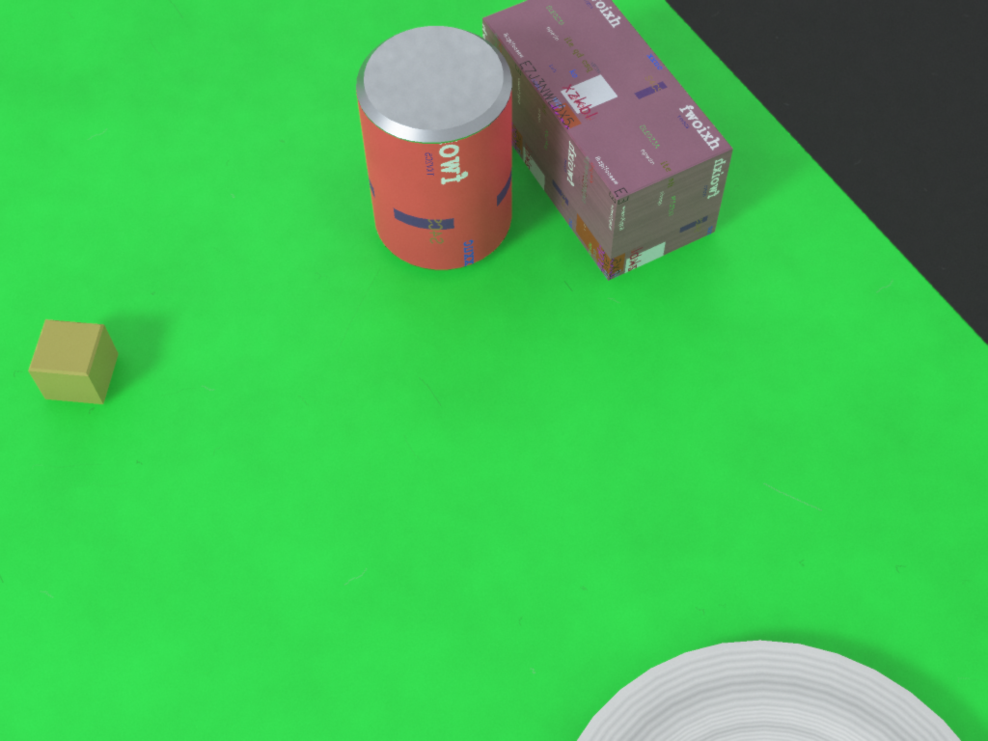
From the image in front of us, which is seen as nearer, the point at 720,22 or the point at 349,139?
the point at 349,139

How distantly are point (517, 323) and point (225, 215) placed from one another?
0.17 metres

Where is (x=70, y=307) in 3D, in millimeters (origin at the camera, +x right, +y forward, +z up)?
(-221, 695, 33)

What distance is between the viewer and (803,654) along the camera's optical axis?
0.58 metres

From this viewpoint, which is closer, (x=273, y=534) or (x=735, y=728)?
(x=735, y=728)

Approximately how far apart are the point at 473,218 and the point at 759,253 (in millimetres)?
158

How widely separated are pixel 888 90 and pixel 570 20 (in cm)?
130.3

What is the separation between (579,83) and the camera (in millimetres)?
678

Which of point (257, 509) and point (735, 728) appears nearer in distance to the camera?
point (735, 728)

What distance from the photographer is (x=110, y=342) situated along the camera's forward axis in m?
0.67

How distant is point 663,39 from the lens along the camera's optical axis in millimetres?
788

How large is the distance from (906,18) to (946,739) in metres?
1.60

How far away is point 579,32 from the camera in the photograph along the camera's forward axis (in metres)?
0.70

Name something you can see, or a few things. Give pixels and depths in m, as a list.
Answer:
- block [73, 362]: 0.642 m
- box [609, 131]: 0.661 m

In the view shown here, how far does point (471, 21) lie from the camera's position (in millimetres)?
797

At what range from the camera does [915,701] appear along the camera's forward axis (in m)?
0.57

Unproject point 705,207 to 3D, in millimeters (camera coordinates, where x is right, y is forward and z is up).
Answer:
(110, 689, 84)

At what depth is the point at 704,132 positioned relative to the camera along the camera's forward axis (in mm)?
660
